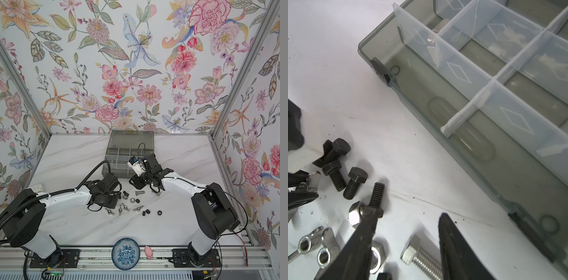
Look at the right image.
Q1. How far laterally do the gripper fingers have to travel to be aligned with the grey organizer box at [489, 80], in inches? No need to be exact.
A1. Right: 3 in

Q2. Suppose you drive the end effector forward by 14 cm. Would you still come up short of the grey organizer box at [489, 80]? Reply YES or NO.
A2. NO

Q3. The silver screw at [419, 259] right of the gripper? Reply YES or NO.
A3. YES

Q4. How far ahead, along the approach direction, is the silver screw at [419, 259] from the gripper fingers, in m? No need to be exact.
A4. 0.02 m

